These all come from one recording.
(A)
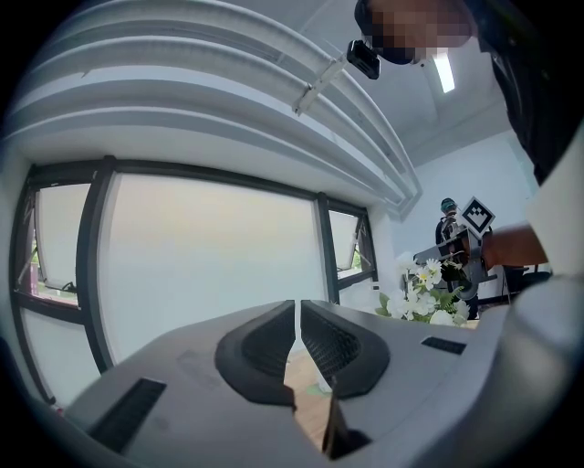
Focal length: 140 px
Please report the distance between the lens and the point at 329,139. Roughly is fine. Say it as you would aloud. Eight hundred eighty-two millimetres.
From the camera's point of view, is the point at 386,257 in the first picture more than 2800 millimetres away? No.
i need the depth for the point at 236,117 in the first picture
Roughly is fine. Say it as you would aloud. Six hundred two millimetres.
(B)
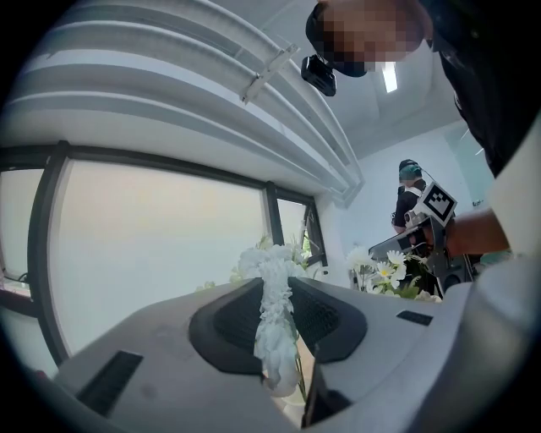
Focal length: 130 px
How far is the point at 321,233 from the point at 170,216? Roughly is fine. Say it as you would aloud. One thousand six hundred sixty-seven millimetres.
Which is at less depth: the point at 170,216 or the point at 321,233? The point at 170,216.
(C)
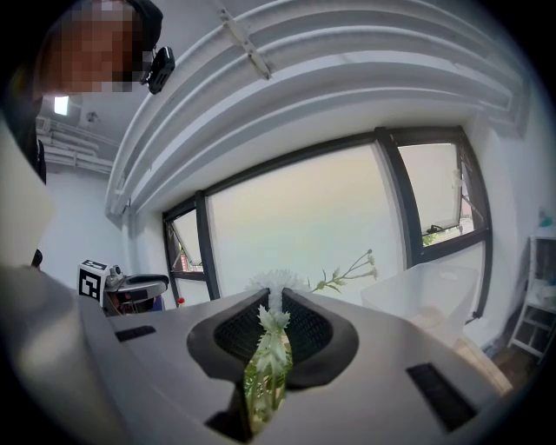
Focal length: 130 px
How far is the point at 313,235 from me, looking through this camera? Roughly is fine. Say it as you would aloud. Eight hundred seventy-eight millimetres.
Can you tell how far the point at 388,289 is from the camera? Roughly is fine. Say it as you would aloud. Three hundred thirty-five millimetres.
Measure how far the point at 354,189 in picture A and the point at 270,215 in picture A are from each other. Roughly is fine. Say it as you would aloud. Eight hundred thirty-four millimetres.
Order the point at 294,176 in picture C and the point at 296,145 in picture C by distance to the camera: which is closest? The point at 296,145 in picture C.
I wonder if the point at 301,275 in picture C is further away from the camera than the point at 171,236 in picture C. No.
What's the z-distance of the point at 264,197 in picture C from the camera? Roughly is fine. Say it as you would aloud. One thousand fourteen millimetres.
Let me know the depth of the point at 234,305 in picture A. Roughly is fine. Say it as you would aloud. Seven hundred twenty-six millimetres.
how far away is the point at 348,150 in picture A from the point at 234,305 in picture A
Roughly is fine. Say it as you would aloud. One thousand four hundred twenty-six millimetres.
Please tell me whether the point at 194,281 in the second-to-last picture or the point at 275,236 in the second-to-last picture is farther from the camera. The point at 275,236 in the second-to-last picture.
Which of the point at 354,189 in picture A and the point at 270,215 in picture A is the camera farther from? The point at 354,189 in picture A.
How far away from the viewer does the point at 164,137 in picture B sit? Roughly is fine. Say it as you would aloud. Four hundred seventy-seven millimetres.
